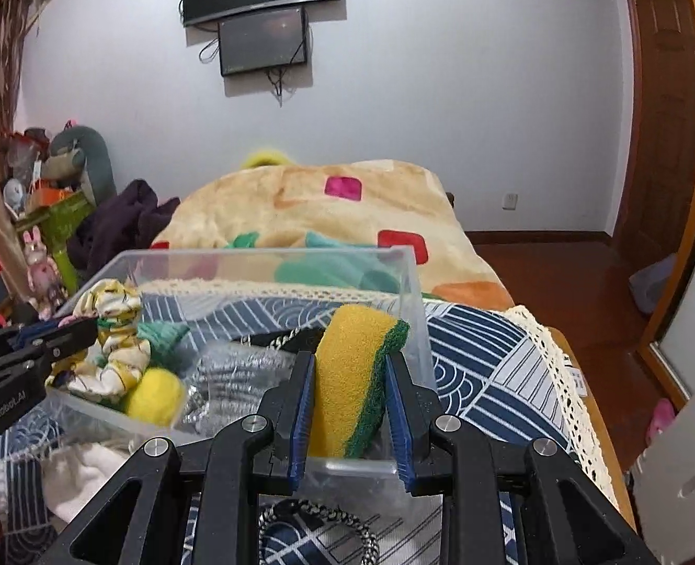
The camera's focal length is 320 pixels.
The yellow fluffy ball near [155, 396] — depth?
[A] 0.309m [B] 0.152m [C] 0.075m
[B] 0.152m
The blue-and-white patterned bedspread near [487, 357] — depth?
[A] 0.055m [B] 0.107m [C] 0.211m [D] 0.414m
[C] 0.211m
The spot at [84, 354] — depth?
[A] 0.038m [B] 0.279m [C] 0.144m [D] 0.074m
[C] 0.144m
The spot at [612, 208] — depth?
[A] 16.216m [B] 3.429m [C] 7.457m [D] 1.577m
[D] 1.577m
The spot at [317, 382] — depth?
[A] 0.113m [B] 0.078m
[A] 0.113m
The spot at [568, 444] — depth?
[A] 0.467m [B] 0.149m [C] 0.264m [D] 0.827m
[B] 0.149m
